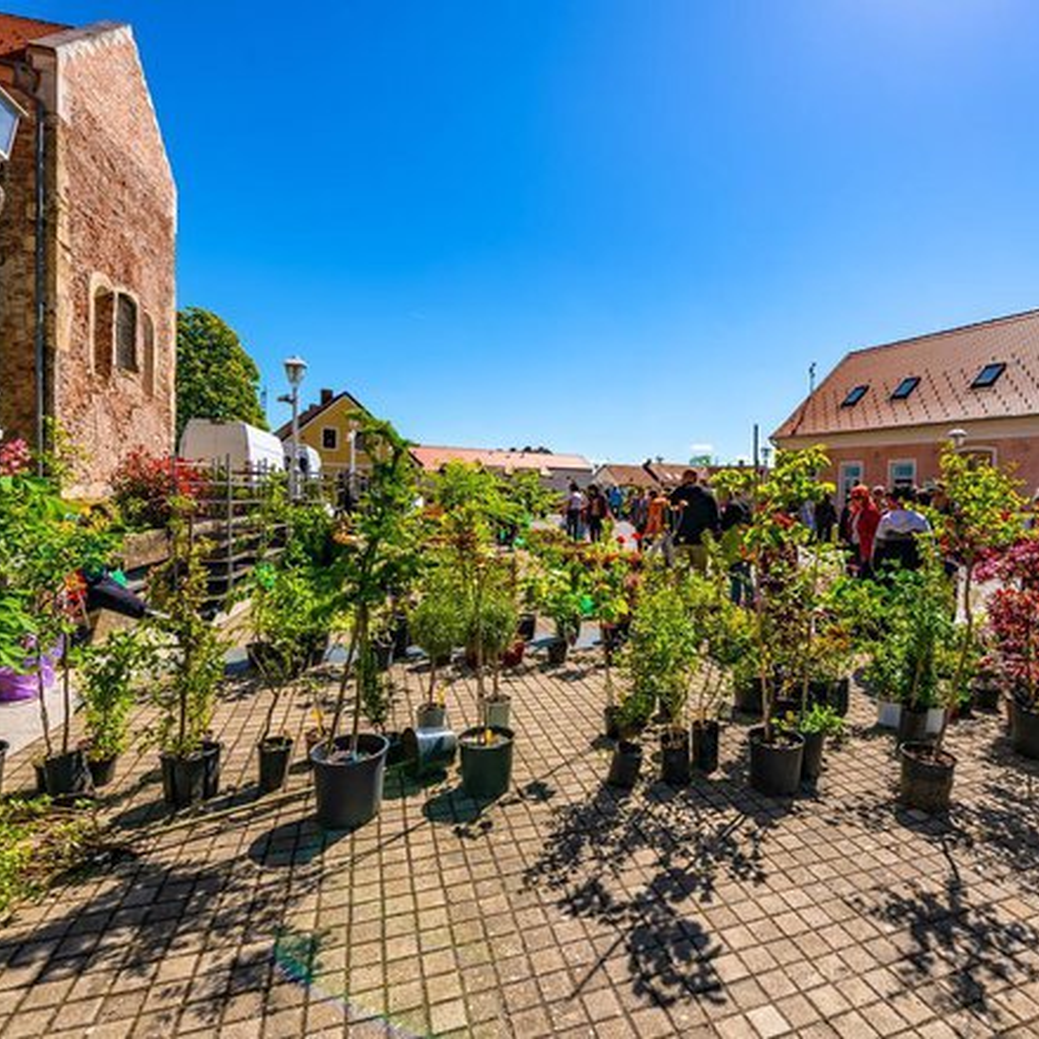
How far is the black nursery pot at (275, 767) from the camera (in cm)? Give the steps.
Endpoints: (275, 735), (275, 791)
Physical size ≈ 34.8 cm
Apparent size = 791 - 735 = 56 px
Focal length ≈ 660 px
Depth = focal length · physical size / apparent size = 660 · 34.8 / 56 = 410.1 cm
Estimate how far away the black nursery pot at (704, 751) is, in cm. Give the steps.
Endpoints: (706, 719), (706, 775)
Physical size ≈ 39.1 cm
Apparent size = 775 - 719 = 56 px
Depth = focal length · physical size / apparent size = 660 · 39.1 / 56 = 460.8 cm
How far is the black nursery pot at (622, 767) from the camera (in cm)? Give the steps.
Endpoints: (630, 740), (621, 789)
Physical size ≈ 32.9 cm
Apparent size = √((630 - 621)² + (789 - 740)²) = 50 px
Depth = focal length · physical size / apparent size = 660 · 32.9 / 50 = 434.3 cm
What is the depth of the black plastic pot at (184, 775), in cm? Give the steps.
Endpoints: (182, 752), (182, 809)
Physical size ≈ 33.3 cm
Apparent size = 809 - 752 = 57 px
Depth = focal length · physical size / apparent size = 660 · 33.3 / 57 = 385.6 cm
